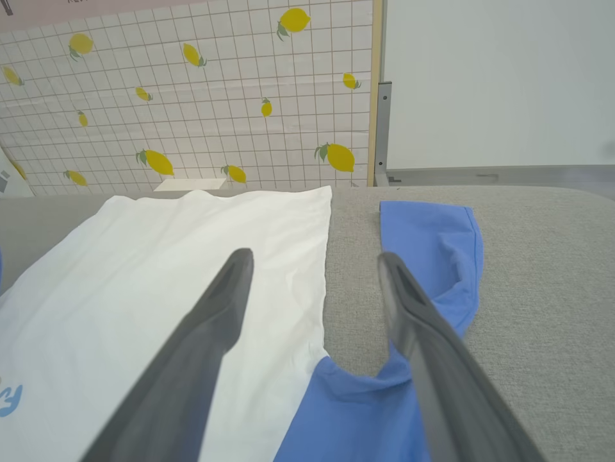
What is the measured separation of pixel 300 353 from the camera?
0.803 feet

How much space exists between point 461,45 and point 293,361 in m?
0.994

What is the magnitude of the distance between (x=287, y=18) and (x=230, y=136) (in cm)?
34.8

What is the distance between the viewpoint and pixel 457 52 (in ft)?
2.926

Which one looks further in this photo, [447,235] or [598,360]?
[447,235]

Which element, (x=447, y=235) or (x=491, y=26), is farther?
(x=491, y=26)

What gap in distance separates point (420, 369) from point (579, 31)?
3.874 ft

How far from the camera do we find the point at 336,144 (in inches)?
36.31

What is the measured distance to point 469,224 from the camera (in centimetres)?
33.0

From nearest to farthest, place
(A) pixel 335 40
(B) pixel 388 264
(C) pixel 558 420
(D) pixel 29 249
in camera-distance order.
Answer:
1. (B) pixel 388 264
2. (C) pixel 558 420
3. (D) pixel 29 249
4. (A) pixel 335 40

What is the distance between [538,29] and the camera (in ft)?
2.744

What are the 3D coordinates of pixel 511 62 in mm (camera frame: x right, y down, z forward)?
(582, -479, 891)

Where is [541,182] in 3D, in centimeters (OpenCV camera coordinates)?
(81.0, -16.7, 109.0)

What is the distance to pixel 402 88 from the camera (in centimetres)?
96.4

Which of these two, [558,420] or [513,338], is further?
[513,338]

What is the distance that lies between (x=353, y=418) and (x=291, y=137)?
827 mm

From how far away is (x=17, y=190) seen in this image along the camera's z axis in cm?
117.4

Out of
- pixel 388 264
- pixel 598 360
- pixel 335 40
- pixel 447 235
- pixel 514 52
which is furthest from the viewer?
pixel 514 52

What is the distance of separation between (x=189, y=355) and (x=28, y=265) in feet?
1.399

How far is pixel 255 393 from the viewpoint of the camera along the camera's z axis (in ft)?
0.737

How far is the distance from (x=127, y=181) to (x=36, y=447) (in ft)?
3.391

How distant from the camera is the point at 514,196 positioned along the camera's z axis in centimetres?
42.5

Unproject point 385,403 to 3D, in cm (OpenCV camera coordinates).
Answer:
(4.9, 10.7, 19.6)
